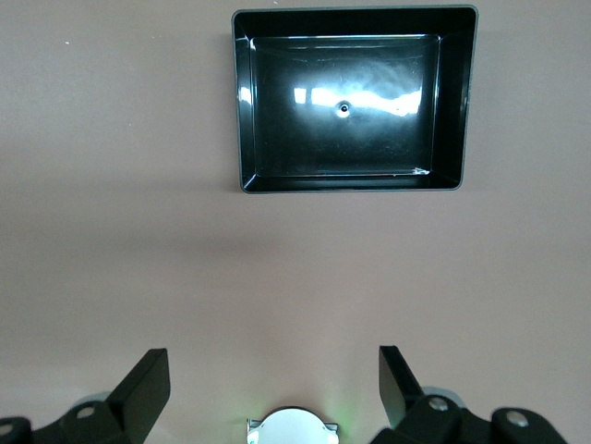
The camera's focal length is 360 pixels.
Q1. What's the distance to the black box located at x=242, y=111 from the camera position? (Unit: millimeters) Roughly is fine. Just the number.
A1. 550

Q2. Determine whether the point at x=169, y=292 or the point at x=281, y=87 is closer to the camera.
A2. point at x=281, y=87

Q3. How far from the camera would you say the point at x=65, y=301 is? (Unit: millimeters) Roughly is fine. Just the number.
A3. 676

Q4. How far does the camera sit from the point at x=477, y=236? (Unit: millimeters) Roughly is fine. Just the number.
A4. 633

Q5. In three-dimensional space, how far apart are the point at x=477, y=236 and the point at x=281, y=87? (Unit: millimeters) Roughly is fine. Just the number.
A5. 428

